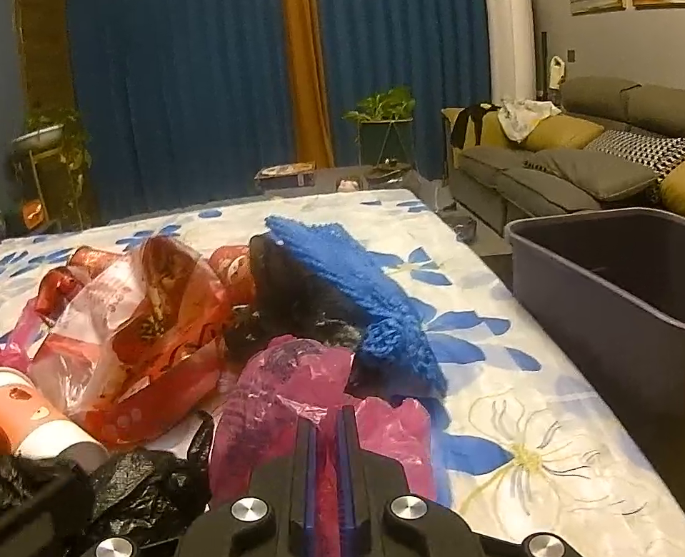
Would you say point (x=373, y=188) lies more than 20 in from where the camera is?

yes

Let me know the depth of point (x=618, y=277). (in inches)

~16.1 in

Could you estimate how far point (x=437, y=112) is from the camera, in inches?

~128.6 in

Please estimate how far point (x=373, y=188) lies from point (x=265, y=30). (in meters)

~2.552 m

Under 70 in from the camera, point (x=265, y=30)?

no

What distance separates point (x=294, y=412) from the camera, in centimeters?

~11.8 cm

